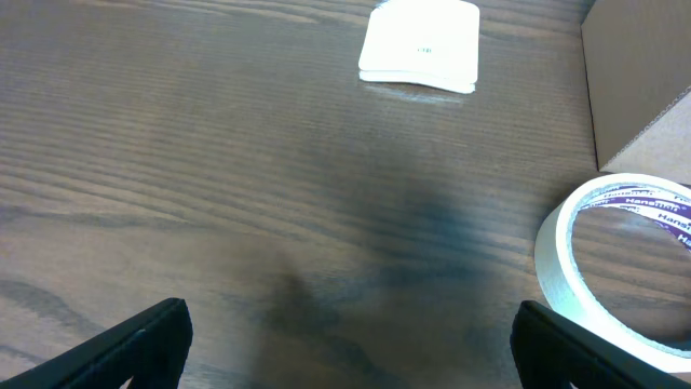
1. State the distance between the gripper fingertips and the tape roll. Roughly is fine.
about 180 mm
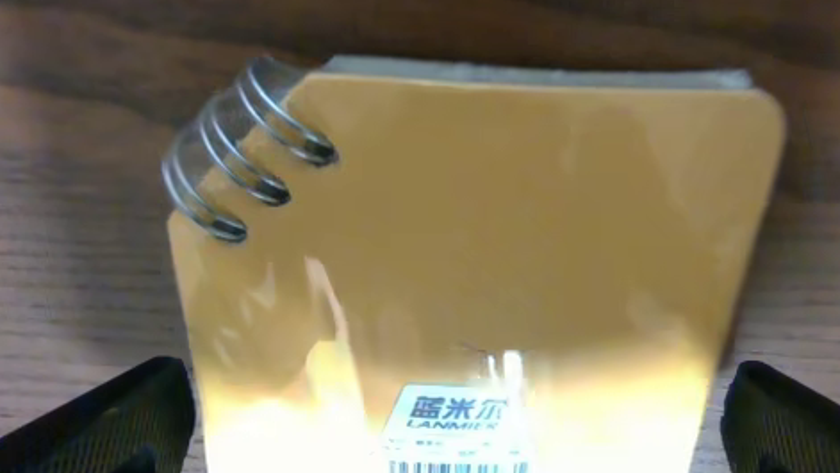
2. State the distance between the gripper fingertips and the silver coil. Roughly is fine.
about 55 mm
